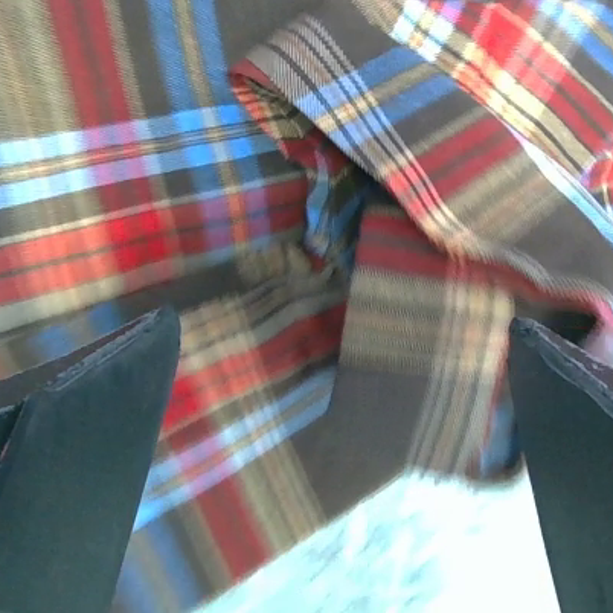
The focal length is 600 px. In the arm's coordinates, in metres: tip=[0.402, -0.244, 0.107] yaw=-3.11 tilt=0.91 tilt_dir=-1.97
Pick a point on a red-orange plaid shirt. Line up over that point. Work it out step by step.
Red-orange plaid shirt: at (520, 87)
Spot straight below the gripper: (260, 293)
Offset right in the picture ~ 0.104 m
Offset up in the picture ~ 0.078 m
Picture right, in the arm's axes = (cos(yaw), sin(yaw)) = (cos(-3.11), sin(-3.11)) = (-1.000, -0.032)
Picture up, in the arm's axes = (-sin(yaw), cos(yaw)) = (0.032, -1.000)
Move = offset right * picture right + offset up * picture up = 0.104 * (-1.000, -0.032) + 0.078 * (0.032, -1.000) = (-0.102, -0.081) m
Goal = tip + move = (0.402, -0.244) + (-0.102, -0.081) = (0.300, -0.325) m
Distance to move = sqrt((-0.102)**2 + (-0.081)**2) = 0.130 m
Lined up before the move (within 0.02 m)? 0.130 >= 0.02, so no
